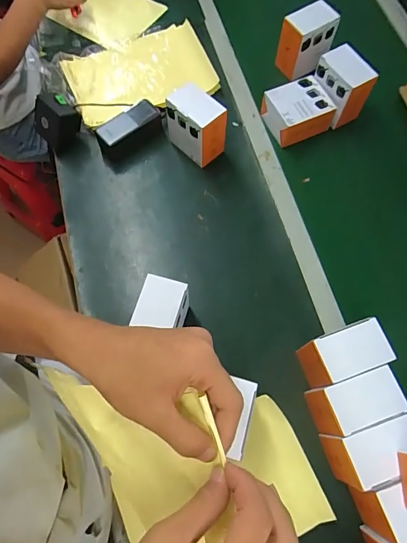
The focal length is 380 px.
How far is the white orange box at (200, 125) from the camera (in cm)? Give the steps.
Opposite edges: (195, 85), (195, 163)
True size: about 14.9 cm
Apparent size = 163 - 85 = 78 px
Depth = focal length * true size / apparent size = 380 * 14.9 / 78 = 72.6 cm
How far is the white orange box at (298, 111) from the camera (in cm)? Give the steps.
Opposite edges: (265, 123), (330, 98)
True size: about 14.3 cm
Apparent size = sqrt((330 - 265)^2 + (123 - 98)^2) = 70 px
Depth = focal length * true size / apparent size = 380 * 14.3 / 70 = 77.6 cm
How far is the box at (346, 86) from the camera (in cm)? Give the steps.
Opposite edges: (324, 53), (355, 118)
True size: about 14.3 cm
Apparent size = sqrt((355 - 324)^2 + (118 - 53)^2) = 72 px
Depth = focal length * true size / apparent size = 380 * 14.3 / 72 = 75.5 cm
